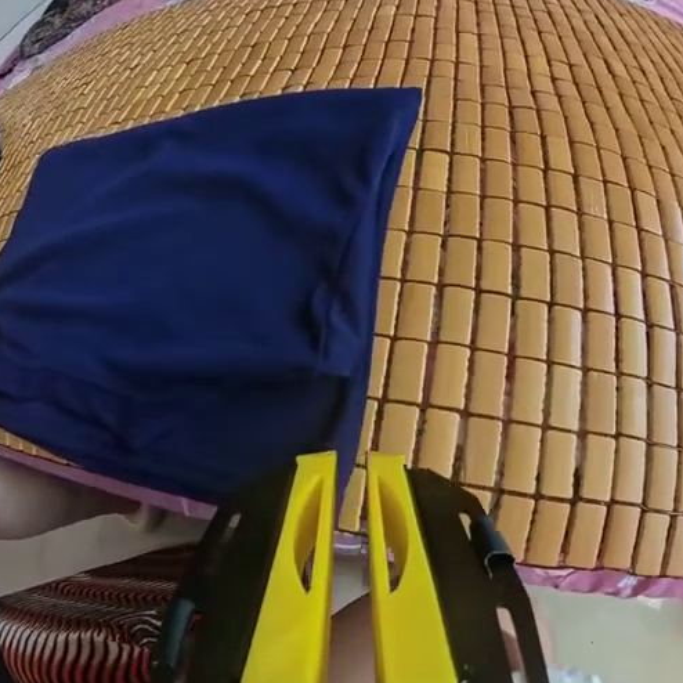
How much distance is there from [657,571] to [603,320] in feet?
0.57

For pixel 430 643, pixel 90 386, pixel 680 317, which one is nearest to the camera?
pixel 430 643

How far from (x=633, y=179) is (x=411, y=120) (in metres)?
0.19

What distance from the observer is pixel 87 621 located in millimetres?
259

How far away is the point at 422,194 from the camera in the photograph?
0.977 ft

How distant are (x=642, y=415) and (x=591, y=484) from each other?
62mm

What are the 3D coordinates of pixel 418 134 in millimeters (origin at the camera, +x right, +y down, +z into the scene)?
(63, -184, 323)

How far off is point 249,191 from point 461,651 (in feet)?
1.06

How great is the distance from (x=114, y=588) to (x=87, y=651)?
6.38 inches

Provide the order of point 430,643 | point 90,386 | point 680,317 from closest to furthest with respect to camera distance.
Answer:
point 430,643 → point 680,317 → point 90,386

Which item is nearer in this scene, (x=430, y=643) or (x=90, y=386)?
(x=430, y=643)

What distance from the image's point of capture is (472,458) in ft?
0.72

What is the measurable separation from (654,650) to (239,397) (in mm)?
992

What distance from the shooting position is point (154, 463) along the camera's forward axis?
0.26m

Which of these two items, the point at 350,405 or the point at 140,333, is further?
the point at 140,333

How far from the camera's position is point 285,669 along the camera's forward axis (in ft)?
0.16

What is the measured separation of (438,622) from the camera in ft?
0.18

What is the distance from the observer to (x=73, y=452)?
278 mm

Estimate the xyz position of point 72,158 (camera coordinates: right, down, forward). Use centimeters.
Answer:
(-31.7, -24.4, 39.7)

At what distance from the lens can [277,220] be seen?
29.3 centimetres

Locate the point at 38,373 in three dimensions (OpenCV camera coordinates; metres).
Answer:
(-0.280, 0.011, 0.300)

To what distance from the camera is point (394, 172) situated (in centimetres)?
29.8

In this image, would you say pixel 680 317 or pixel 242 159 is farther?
pixel 242 159
